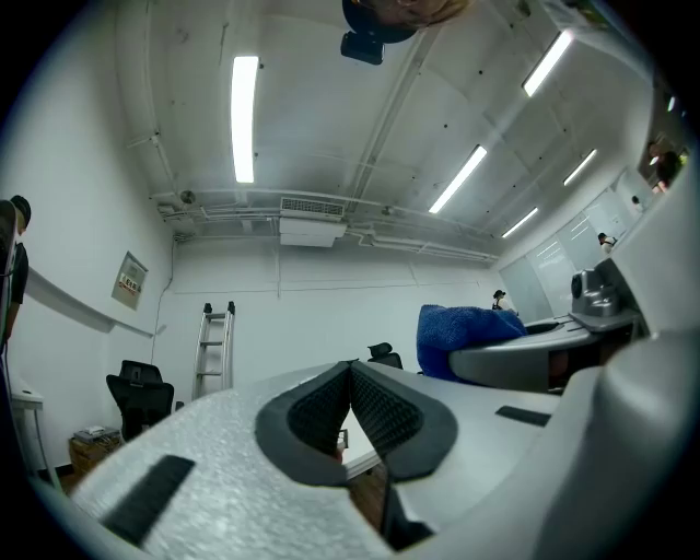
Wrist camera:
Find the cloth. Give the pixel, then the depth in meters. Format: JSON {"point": [465, 335], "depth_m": 0.1}
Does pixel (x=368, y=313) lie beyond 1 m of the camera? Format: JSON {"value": true}
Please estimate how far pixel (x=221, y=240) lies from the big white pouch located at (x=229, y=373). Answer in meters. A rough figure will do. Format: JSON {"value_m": null}
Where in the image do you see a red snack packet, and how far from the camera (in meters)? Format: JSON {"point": null, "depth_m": null}
